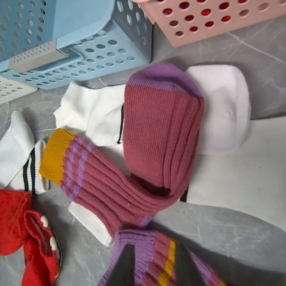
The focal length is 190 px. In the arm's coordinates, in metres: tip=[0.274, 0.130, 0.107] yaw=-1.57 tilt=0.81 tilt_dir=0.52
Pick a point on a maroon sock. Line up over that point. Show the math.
Maroon sock: pixel (162, 278)
Spot straight below the gripper: (200, 223)
Offset right in the picture ~ -0.033 m
Offset up in the picture ~ -0.045 m
Picture right, in the arm's axes = (cos(yaw), sin(yaw)) = (cos(-1.57), sin(-1.57)) = (0.001, -1.000)
Picture up, in the arm's axes = (-sin(yaw), cos(yaw)) = (1.000, 0.001)
Move = offset right * picture right + offset up * picture up = -0.033 * (0.001, -1.000) + (-0.045) * (1.000, 0.001) = (-0.045, 0.033) m
Target = tip + move = (0.274, 0.130) + (-0.045, 0.033) = (0.229, 0.163) m
Distance to move = sqrt((-0.045)**2 + 0.033**2) = 0.056 m
Lined up before moving (within 0.02 m)? 0.056 >= 0.02, so no
